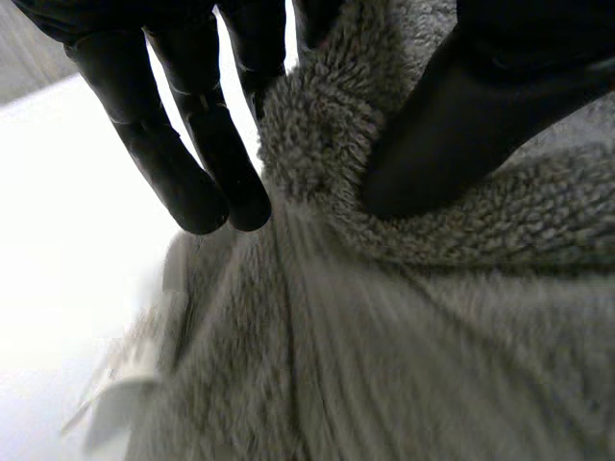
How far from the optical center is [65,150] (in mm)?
399

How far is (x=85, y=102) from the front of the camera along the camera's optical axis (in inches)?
19.23

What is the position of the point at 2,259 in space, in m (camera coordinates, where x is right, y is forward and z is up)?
(-0.228, 0.279, -0.020)

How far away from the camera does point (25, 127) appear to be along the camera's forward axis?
1.511 ft

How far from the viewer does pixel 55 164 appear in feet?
1.248

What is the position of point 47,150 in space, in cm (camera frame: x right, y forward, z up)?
(-28.4, 40.6, 9.1)

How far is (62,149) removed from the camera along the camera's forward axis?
0.402 m

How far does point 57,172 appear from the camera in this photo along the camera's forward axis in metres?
0.368

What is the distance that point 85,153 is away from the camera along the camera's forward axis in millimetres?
388

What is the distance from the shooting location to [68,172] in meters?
0.364

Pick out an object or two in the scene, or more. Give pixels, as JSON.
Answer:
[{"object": "towel", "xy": [327, 144]}, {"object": "white label", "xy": [126, 376]}]
